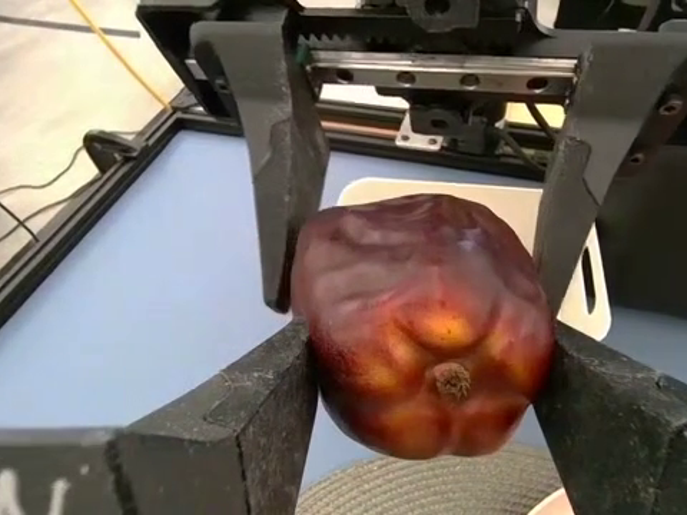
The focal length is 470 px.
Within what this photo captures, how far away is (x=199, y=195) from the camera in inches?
20.29

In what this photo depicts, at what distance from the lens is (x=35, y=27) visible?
2.927 meters

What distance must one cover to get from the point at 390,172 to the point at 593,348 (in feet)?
1.433

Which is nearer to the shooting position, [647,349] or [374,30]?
[374,30]

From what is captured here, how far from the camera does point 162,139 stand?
0.572 metres

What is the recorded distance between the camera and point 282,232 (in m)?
0.132

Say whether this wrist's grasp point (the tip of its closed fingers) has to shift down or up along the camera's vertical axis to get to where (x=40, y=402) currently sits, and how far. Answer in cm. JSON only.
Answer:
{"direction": "down", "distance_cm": 9.4}

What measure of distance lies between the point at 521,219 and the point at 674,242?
4.29 inches

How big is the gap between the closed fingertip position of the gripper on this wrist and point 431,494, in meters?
0.237

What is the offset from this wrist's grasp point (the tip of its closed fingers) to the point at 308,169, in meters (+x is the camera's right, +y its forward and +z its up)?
(-0.030, 0.034, 0.047)

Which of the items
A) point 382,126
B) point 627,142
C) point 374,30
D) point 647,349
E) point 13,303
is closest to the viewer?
point 627,142

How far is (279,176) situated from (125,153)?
1.556 feet

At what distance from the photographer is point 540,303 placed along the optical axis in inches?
3.53

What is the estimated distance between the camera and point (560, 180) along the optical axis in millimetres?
118

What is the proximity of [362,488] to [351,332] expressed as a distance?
10.16 inches

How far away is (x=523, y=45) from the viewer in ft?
0.412

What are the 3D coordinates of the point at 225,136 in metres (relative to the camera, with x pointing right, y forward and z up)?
(-0.142, 0.576, 0.147)

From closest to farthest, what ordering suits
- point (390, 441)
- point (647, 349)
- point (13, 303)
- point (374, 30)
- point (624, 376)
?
point (624, 376), point (390, 441), point (374, 30), point (647, 349), point (13, 303)

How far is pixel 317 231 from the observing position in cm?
11.2

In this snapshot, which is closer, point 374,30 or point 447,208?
point 447,208

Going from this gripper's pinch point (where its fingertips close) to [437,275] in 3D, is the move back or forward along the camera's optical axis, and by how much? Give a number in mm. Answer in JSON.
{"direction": "back", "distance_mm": 19}

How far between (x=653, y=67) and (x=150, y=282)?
1.407 feet

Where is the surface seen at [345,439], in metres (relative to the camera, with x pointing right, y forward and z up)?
(0.002, 0.330, -0.130)

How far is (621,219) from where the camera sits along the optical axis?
299 mm

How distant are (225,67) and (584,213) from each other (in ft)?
0.362

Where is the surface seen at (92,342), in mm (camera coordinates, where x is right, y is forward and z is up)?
(-213, 411, -73)
